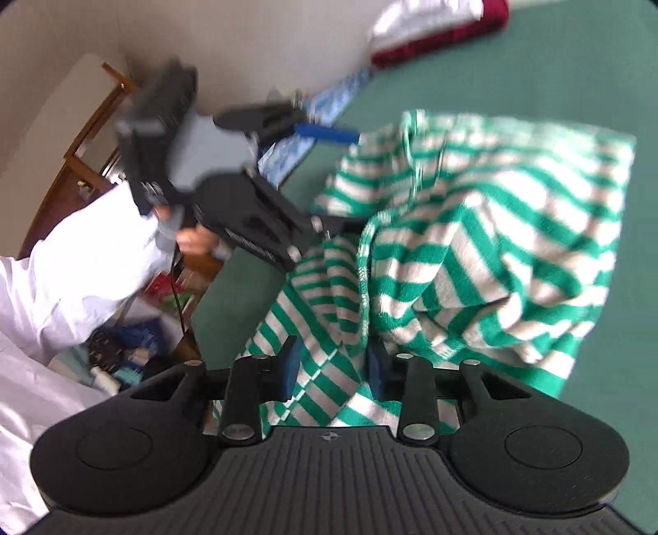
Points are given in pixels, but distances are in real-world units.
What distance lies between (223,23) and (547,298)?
3.899ft

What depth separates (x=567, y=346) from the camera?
11.1 cm

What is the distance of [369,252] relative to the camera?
18.5 cm

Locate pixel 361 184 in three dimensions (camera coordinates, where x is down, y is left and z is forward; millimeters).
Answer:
(-70, -27, 250)

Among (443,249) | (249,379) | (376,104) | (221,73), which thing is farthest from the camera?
(221,73)

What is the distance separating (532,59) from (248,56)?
101.9 centimetres

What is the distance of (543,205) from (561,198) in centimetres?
1.2

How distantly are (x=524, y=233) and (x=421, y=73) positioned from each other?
0.431 m

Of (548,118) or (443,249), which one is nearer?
(443,249)

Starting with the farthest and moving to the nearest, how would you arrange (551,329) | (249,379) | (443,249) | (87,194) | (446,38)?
(87,194)
(446,38)
(443,249)
(551,329)
(249,379)

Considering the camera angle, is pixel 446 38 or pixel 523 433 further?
pixel 446 38

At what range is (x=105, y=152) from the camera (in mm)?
2037

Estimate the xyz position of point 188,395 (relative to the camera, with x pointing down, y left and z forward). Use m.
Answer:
(0.032, 0.035, 0.066)

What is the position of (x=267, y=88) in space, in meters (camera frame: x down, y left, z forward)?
(-0.720, 0.248, 1.067)

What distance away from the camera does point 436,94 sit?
355mm

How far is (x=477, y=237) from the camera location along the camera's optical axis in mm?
138

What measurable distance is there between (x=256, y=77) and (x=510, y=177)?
1.201m

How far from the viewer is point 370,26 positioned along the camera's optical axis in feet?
1.900

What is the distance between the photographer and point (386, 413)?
0.166 metres

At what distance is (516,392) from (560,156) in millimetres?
142

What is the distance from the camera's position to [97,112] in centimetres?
162.8

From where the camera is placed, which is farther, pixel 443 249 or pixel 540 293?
pixel 443 249

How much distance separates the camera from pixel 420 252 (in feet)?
0.507
